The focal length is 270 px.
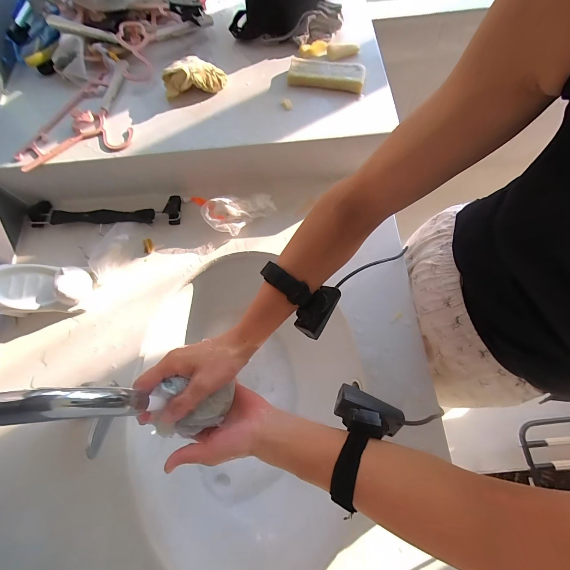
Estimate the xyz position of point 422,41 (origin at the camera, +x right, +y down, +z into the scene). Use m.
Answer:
(0.493, -0.873, 0.987)

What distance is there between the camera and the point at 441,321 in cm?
38.2

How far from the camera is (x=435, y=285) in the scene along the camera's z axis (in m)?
0.39

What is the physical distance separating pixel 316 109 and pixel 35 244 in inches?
22.25

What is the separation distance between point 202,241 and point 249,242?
0.09 meters

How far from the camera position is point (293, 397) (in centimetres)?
50.5

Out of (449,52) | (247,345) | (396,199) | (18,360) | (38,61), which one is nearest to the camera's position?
(396,199)

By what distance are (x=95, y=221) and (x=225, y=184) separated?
0.820 ft

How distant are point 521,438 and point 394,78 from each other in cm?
149.8

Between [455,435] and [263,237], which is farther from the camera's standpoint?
[455,435]

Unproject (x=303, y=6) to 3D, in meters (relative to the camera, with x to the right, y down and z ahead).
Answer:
(0.037, -0.562, 0.556)

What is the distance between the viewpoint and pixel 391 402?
1.337 ft

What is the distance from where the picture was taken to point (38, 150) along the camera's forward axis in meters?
0.46

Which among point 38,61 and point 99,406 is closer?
point 99,406

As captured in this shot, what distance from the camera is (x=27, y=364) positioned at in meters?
0.44

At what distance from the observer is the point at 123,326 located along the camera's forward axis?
452 mm

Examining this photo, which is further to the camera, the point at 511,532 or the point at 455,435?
the point at 455,435

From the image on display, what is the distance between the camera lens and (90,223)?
1.656 feet

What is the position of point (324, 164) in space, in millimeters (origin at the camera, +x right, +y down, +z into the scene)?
(71, -213, 487)

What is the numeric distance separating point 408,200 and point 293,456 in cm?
28.7

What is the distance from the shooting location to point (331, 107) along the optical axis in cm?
45.8

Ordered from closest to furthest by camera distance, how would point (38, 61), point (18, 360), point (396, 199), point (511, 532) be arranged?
point (511, 532) → point (396, 199) → point (18, 360) → point (38, 61)

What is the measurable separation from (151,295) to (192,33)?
1.697ft
